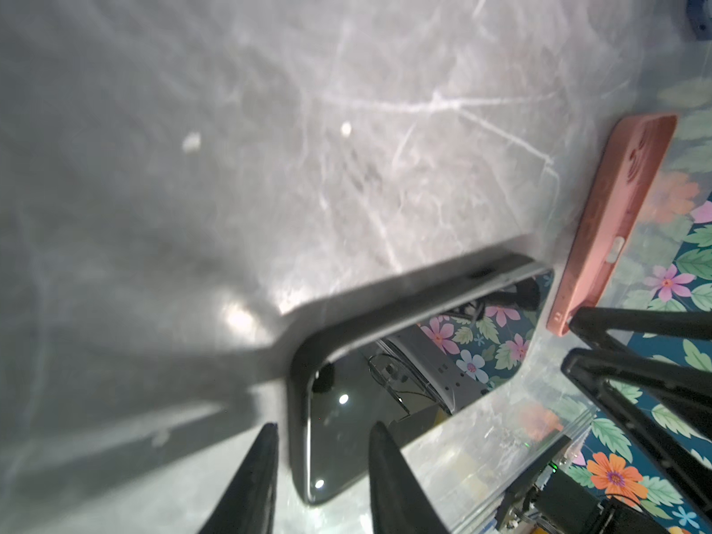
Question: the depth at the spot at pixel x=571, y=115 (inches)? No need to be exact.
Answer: about 6 inches

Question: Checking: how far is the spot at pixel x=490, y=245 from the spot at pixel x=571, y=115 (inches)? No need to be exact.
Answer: about 3 inches

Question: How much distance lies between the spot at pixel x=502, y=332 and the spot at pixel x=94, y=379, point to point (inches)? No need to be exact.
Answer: about 6 inches

